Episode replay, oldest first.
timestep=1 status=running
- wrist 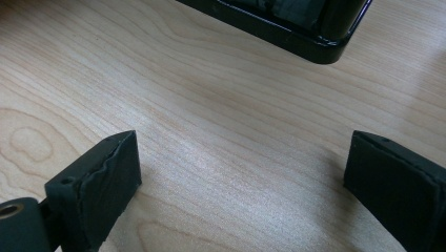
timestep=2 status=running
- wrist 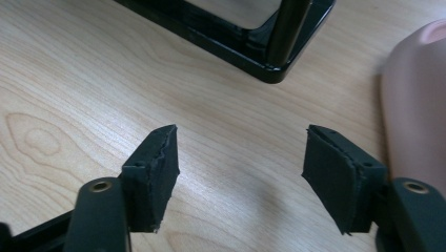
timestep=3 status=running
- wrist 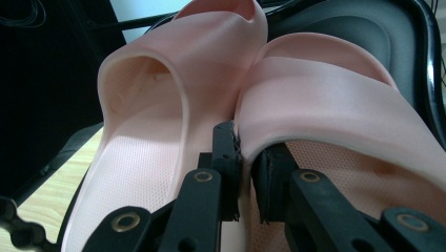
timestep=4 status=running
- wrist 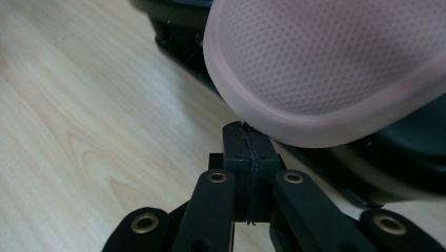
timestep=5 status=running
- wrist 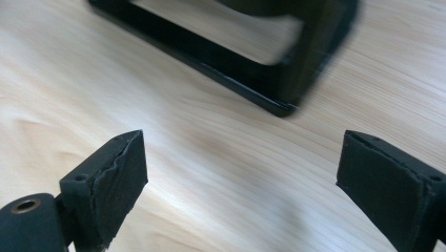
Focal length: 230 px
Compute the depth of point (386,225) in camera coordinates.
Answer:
7.4cm
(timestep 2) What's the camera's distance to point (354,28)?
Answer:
21.2cm
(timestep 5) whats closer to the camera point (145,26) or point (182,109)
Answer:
point (182,109)
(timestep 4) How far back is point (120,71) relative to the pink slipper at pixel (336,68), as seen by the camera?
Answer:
17.7cm
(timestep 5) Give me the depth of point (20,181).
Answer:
16.3cm
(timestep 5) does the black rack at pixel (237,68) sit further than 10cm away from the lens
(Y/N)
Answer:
Y
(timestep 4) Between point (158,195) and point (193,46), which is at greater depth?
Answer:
point (193,46)
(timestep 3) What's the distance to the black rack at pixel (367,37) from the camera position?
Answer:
20.5cm
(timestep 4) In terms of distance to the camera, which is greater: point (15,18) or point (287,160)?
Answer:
point (15,18)
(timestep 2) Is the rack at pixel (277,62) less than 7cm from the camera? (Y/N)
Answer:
N
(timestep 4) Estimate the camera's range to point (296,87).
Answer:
8.2cm
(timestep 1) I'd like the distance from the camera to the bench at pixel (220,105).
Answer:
11.5cm
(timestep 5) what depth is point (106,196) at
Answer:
6.6cm
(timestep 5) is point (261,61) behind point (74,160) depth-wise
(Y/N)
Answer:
Y
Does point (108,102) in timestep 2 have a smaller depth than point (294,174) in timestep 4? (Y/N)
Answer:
N
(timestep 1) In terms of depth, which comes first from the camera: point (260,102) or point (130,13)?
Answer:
point (260,102)
